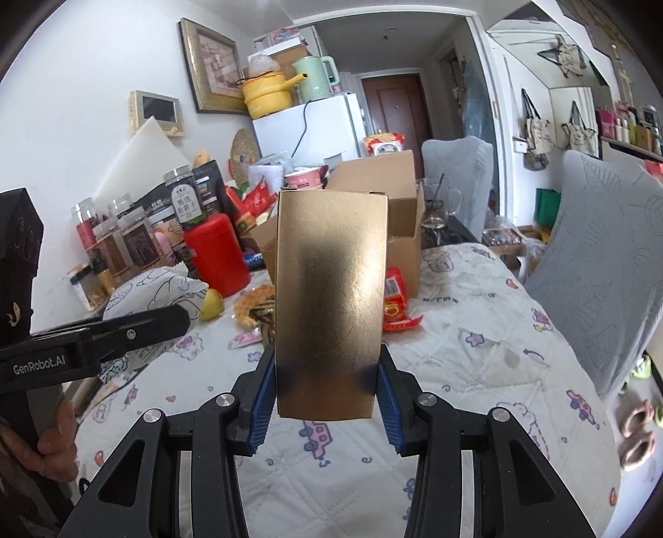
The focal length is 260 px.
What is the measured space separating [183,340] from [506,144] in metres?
2.17

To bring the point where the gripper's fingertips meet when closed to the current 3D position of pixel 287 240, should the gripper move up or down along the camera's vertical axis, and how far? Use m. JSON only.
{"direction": "up", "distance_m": 0.053}

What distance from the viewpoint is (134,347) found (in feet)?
0.33

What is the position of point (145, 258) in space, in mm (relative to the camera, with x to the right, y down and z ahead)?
(-323, -43, 371)

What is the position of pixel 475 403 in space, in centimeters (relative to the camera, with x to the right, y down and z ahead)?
(13.3, 10.8, 18.3)

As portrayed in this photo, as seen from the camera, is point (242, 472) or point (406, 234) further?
point (406, 234)

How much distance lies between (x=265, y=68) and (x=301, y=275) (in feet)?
4.01

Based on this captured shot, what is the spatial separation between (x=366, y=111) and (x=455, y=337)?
3952 mm

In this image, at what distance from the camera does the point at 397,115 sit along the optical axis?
10.238ft

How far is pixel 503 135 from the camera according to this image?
131.1 centimetres

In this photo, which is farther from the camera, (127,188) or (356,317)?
(127,188)

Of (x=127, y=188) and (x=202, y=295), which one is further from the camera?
(x=127, y=188)

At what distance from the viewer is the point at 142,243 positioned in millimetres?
361

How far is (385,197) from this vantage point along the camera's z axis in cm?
9.7

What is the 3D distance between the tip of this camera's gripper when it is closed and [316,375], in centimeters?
3.0

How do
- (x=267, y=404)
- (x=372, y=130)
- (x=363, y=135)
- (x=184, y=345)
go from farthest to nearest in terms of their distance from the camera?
(x=372, y=130) > (x=363, y=135) > (x=184, y=345) > (x=267, y=404)

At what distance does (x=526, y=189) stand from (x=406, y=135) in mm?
2343

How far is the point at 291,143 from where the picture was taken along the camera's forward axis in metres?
1.05

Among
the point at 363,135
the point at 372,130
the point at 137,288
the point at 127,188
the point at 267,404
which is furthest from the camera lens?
the point at 372,130

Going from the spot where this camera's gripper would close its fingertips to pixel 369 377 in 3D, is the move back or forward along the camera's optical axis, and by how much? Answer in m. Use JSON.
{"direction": "back", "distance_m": 0.029}

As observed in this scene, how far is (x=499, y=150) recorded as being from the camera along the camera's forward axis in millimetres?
1409

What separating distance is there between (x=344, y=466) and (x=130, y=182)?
2.287 feet

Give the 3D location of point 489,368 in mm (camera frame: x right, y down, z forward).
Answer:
(163, 85, 208)

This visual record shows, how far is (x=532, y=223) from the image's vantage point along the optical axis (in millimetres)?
1621

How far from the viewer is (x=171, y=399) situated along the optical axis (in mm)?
264

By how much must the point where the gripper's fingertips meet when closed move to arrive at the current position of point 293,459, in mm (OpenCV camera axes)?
(-30, 119, 56)

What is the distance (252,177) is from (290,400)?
765 mm
